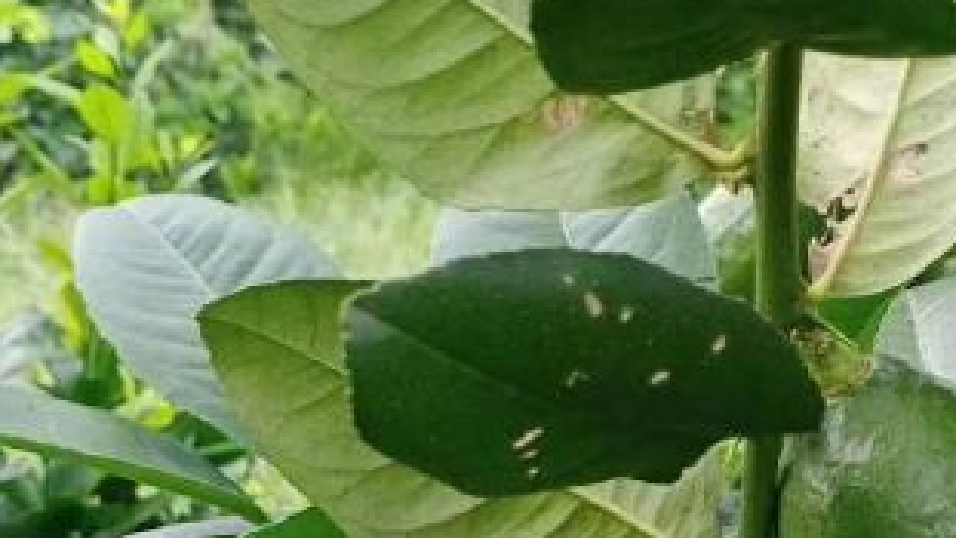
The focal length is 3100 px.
1. what is distance between the dark green leaf at column 564, row 370 and the point at column 468, row 121
0.064 m
2. For the log: distance between the point at column 942, row 508 and the point at column 883, row 201?
0.057 m
3. Farther one, the point at column 883, row 201 or the dark green leaf at column 564, row 370?
the point at column 883, row 201
4. What's the distance to the point at column 942, row 508 from the camera position?
0.509 m
